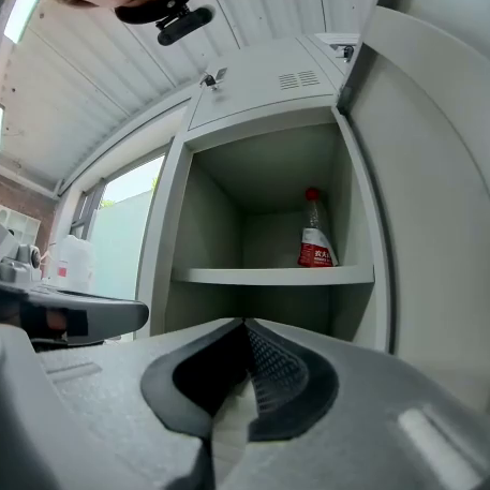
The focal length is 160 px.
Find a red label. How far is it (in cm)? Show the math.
Location: (312, 255)
Opposite edges: (300, 255), (329, 255)
Size in pixels = 329 - 300 = 29 px
True size ~ 6.5 cm
Depth = focal length * true size / size in pixels = 160 * 6.5 / 29 = 35.9 cm
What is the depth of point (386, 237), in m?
0.118
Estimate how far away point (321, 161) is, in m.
0.314
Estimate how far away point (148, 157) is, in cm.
162.8
